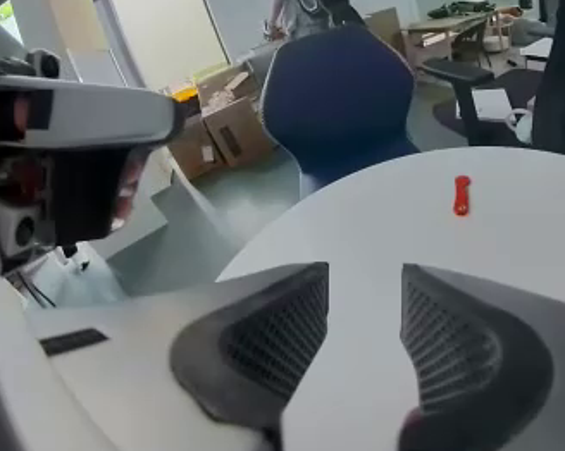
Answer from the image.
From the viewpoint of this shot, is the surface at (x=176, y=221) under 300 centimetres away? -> Yes
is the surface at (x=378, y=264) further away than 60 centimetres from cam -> No
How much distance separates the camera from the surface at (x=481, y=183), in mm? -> About 230 millimetres.
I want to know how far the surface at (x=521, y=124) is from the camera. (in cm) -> Estimated at 42.0 centimetres.
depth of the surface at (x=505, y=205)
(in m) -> Close to 0.198 metres.
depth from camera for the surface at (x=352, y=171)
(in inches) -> Roughly 29.5 inches from the viewpoint.
